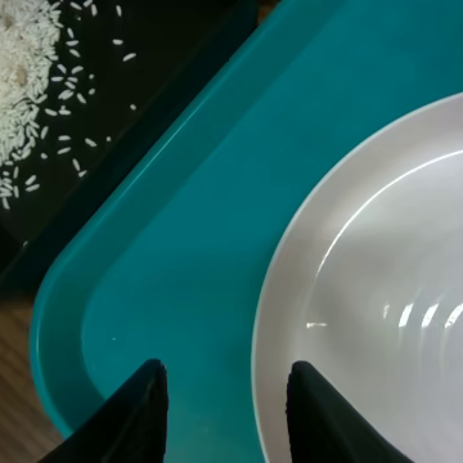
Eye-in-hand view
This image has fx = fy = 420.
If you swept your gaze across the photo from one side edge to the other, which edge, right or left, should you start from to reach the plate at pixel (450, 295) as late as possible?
left
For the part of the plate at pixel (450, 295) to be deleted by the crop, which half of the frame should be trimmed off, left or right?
right
